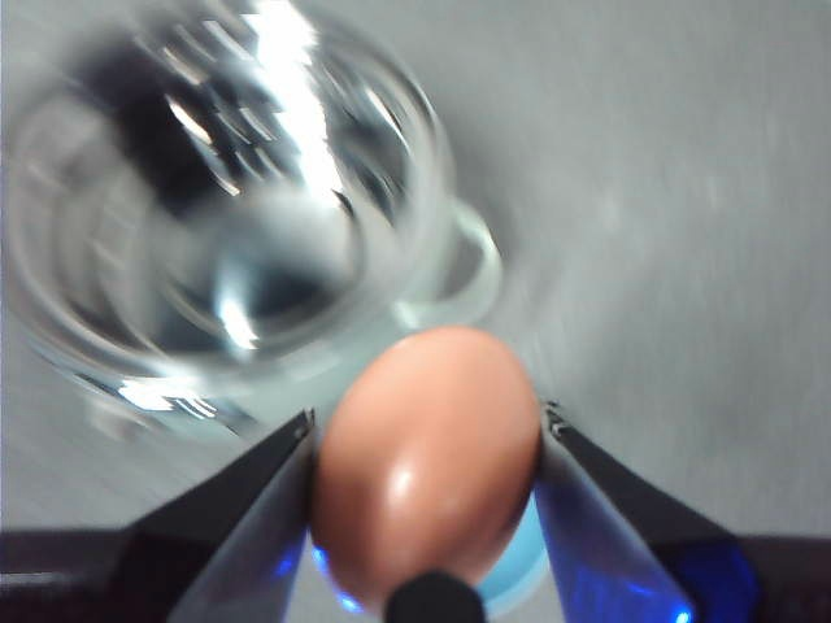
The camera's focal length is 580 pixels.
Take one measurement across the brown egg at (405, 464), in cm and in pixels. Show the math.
Real size ≈ 4.1 cm
Edge pixels: (324, 437), (523, 504)
Size in the image = √((523 - 324)² + (504 - 437)²) = 210 px
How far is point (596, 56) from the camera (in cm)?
50.0
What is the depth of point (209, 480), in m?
0.094
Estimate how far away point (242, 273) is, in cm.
39.4
